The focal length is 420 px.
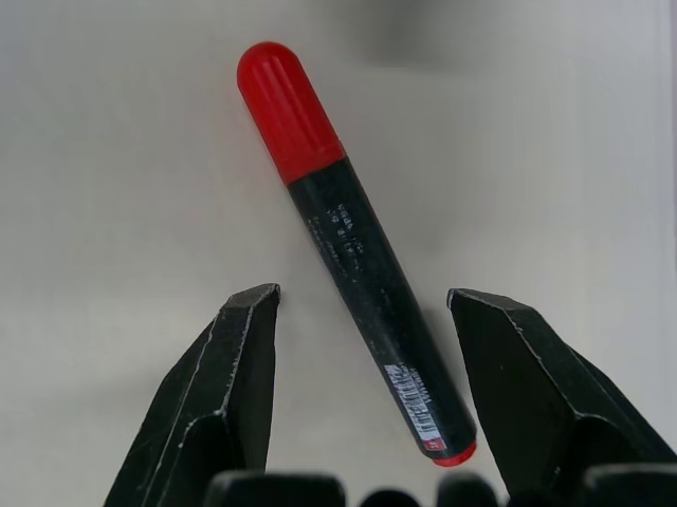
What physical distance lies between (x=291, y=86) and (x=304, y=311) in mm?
60

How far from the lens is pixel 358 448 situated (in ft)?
0.400

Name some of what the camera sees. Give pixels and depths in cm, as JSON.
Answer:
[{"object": "black red-capped marker", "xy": [349, 247], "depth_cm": 10.9}]

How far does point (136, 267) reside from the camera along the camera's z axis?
0.105 meters

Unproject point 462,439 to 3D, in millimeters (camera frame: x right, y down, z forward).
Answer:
(37, 53, 117)

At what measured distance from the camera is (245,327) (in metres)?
0.074

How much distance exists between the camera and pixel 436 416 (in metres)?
0.115

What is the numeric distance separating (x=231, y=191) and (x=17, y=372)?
0.066 m

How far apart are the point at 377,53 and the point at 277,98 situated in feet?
0.137

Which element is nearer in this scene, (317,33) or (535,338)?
(535,338)

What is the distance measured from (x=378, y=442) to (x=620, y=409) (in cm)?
7.8

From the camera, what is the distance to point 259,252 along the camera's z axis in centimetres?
11.5

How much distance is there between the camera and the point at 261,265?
115 millimetres

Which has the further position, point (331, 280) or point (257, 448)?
point (331, 280)

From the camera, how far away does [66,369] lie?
0.328 feet

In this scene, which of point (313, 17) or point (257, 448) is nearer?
point (257, 448)

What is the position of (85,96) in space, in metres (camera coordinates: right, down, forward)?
(-0.060, -0.038, 0.100)

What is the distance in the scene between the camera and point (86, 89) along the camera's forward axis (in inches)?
3.94
